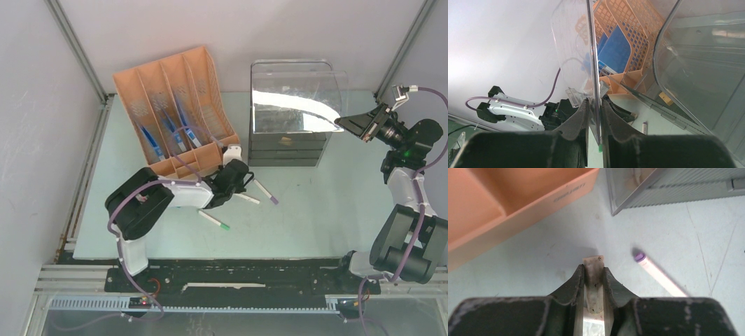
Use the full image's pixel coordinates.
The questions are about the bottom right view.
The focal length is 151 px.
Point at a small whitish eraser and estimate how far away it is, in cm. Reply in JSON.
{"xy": [593, 271], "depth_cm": 14.0}
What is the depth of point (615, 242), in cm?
16.3
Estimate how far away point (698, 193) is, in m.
0.15
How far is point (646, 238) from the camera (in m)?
0.17
